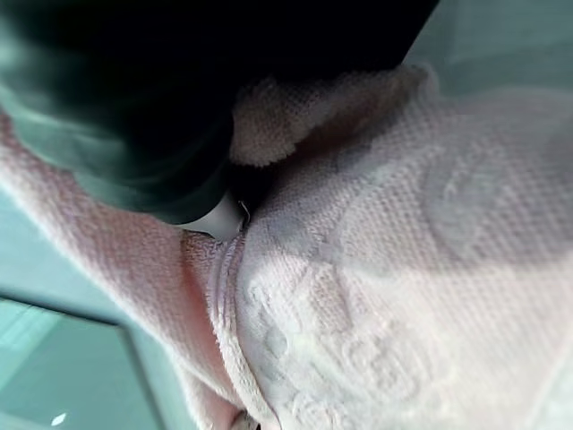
> What's the depth of the spot at 372,357 in this frame (millimeters)?
roughly 106 millimetres
> The spot at 412,122: more than 70 millimetres from the lens or not? Reply YES or NO.
YES
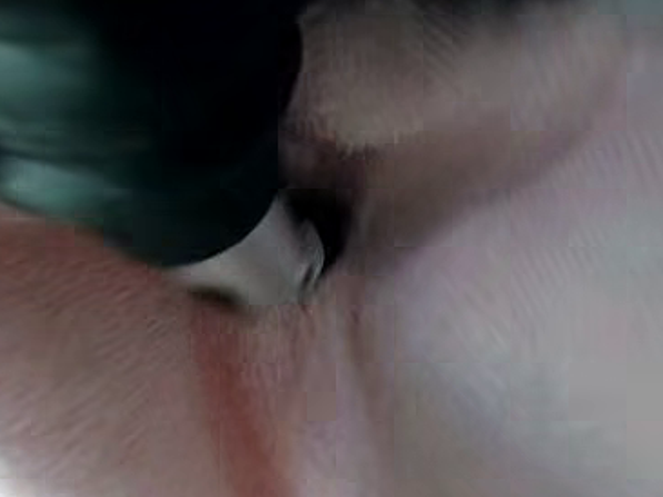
> What's the depth of the spot at 140,162 in this frame (millimeters)?
roughly 82 millimetres
> The spot at 151,205: more than 44 millimetres from the lens or not? Reply YES or NO.
YES
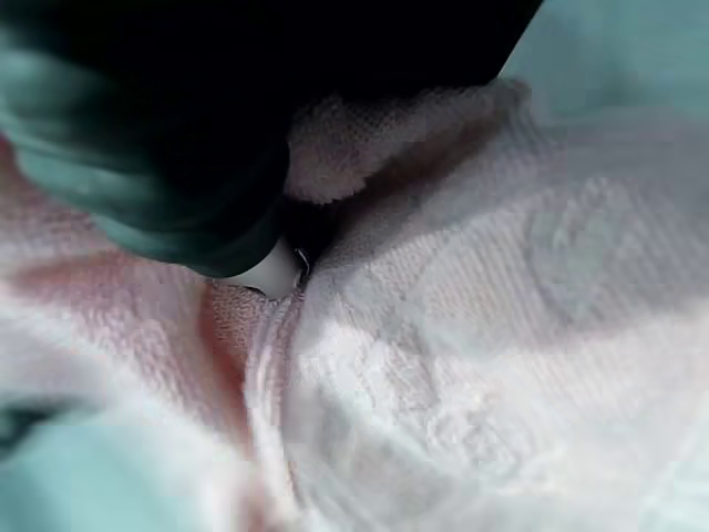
> What's the depth of the spot at 222,479 in this frame (millimeters)?
roughly 137 millimetres
> The spot at 705,410: more than 60 millimetres from the lens or not? Reply YES or NO.
YES
